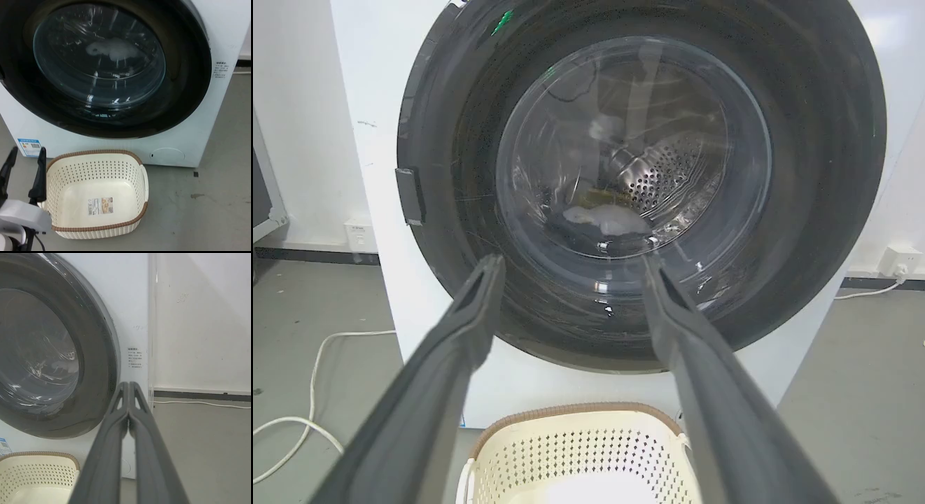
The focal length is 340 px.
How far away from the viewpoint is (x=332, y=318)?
85.3 cm

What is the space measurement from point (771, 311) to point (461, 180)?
0.387m

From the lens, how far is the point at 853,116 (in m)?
0.312

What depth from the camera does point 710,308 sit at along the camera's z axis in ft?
1.379

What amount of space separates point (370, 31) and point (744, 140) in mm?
399

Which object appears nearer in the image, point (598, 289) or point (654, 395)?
point (598, 289)

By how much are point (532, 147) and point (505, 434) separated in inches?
15.54

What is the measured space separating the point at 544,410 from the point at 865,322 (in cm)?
99.2

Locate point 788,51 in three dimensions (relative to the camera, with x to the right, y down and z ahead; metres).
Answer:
(0.177, -0.178, 0.298)

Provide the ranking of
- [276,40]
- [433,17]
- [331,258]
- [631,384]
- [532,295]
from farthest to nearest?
[331,258] → [276,40] → [631,384] → [532,295] → [433,17]

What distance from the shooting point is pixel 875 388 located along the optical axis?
0.781 m

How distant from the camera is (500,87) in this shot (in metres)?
0.329

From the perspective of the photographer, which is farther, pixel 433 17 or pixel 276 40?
pixel 276 40

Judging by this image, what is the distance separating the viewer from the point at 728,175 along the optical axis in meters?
0.423

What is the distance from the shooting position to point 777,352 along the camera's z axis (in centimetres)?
51.7

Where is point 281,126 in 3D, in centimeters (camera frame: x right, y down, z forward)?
(-82.6, -33.9, 85.3)

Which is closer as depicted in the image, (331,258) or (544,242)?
(544,242)

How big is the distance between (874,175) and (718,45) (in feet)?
0.652

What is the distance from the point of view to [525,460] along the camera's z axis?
0.521 m

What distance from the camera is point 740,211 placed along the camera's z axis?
1.398ft

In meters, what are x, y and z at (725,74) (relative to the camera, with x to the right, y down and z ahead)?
(0.135, -0.175, 0.334)

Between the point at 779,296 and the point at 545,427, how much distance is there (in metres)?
0.368

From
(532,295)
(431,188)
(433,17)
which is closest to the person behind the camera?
(433,17)
